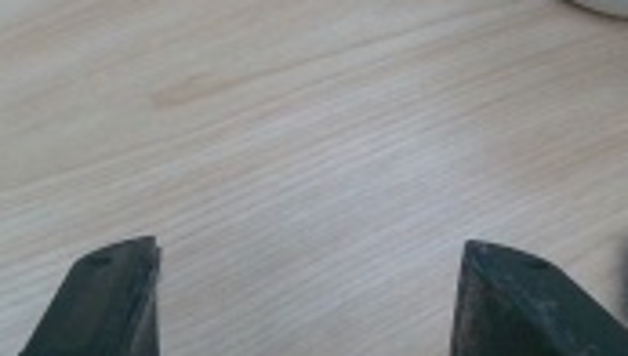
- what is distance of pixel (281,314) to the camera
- roughly 197 mm
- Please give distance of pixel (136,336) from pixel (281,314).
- roughly 114 mm
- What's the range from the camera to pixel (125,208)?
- roughly 208 mm
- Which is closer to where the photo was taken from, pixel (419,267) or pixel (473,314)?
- pixel (473,314)
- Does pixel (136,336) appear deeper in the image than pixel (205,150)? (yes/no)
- no
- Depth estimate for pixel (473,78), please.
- roughly 250 mm
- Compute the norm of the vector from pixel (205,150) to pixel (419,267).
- roughly 67 mm
